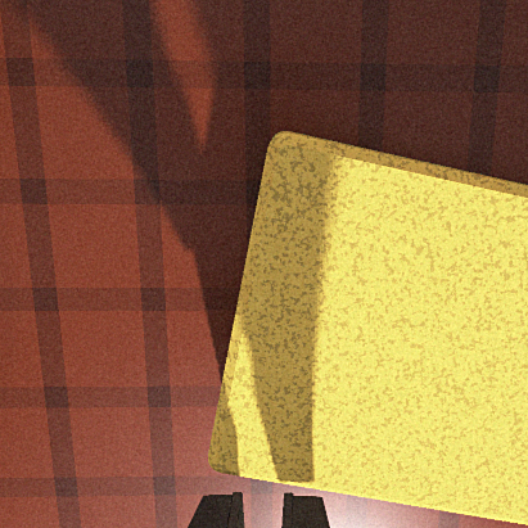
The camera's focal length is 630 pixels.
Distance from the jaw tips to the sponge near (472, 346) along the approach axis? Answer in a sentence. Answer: To be level with the sponge near (472, 346), the gripper must still advance 16 mm.
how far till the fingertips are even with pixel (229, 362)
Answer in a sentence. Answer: Along where the gripper points, the separation between its tips and pixel (229, 362) is 14 mm.
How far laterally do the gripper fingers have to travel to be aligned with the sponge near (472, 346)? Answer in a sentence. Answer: The off-center distance of the sponge near (472, 346) from the gripper centerline is 41 mm right.
